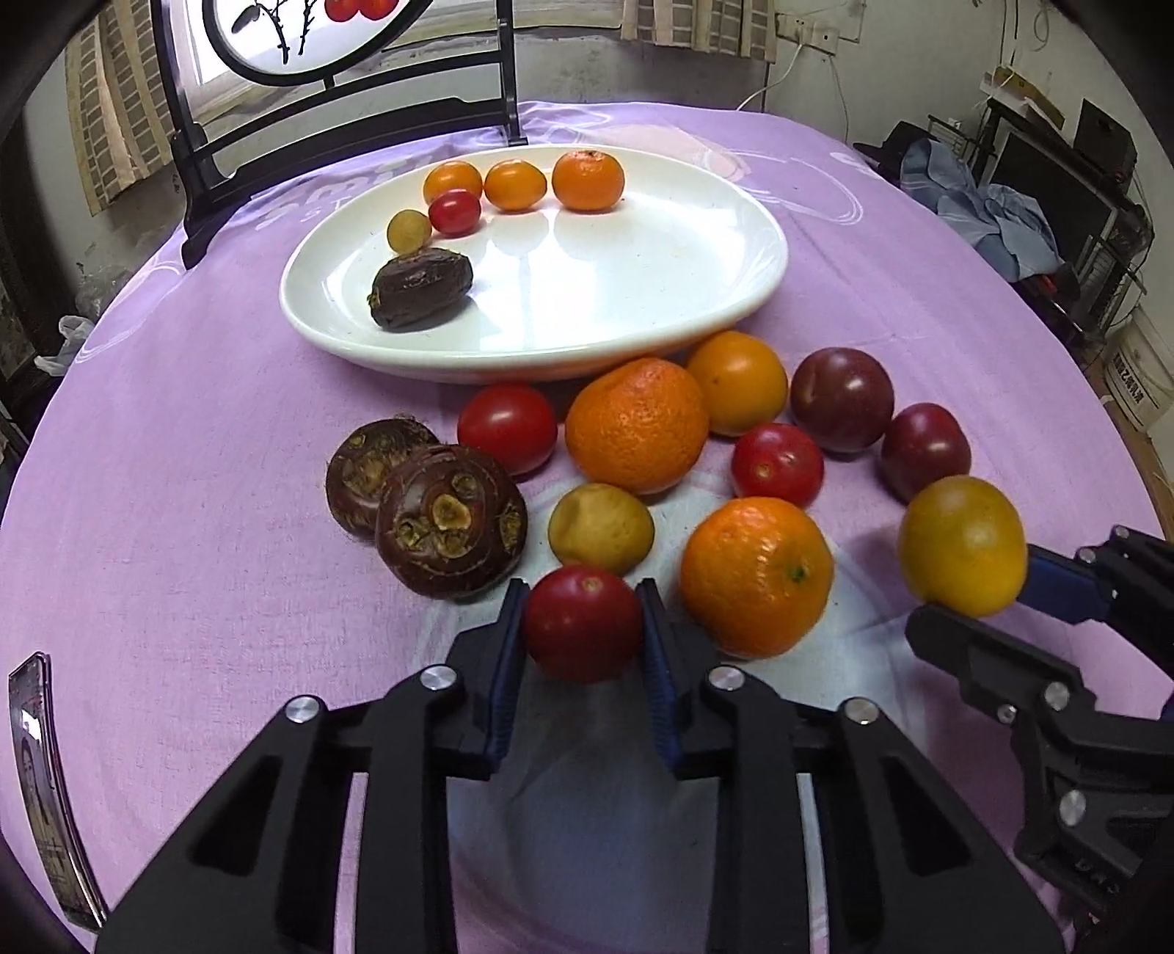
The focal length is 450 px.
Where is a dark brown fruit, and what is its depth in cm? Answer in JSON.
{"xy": [450, 528], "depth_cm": 11.1}
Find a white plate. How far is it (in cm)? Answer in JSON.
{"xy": [572, 293], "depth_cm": 19.5}
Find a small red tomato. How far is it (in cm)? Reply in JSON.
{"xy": [585, 617], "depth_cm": 9.9}
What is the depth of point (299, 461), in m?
0.152
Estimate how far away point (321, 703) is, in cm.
6.6
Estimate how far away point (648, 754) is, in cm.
10.4
